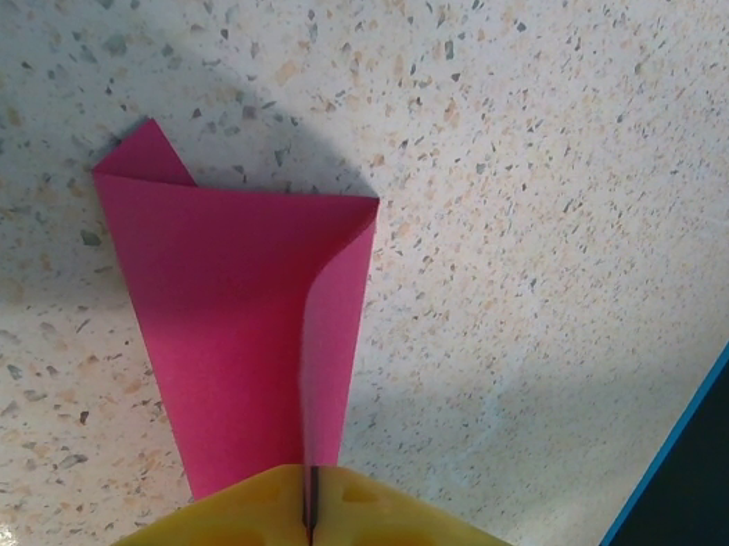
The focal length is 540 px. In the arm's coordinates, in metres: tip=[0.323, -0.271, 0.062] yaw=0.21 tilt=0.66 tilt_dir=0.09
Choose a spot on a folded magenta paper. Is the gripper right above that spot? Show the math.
Folded magenta paper: pixel (229, 324)
Where the gripper would land: (190, 360)
Error right in the picture ~ 0.009 m
Error up in the picture ~ 0.006 m
Picture right, in the arm's axes = (cos(yaw), sin(yaw)) = (cos(0.21), sin(0.21)) = (0.978, 0.208)
Picture up, in the arm's axes = (-sin(yaw), cos(yaw)) = (-0.208, 0.978)
Move = error right * picture right + error up * picture up = 0.009 * (0.978, 0.208) + 0.006 * (-0.208, 0.978) = (0.008, 0.008) m
Goal = tip + move = (0.323, -0.271) + (0.008, 0.008) = (0.331, -0.263) m
Distance to move = sqrt(0.008**2 + 0.008**2) = 0.011 m
Lined up (within 0.02 m)? 0.011 < 0.02, so yes
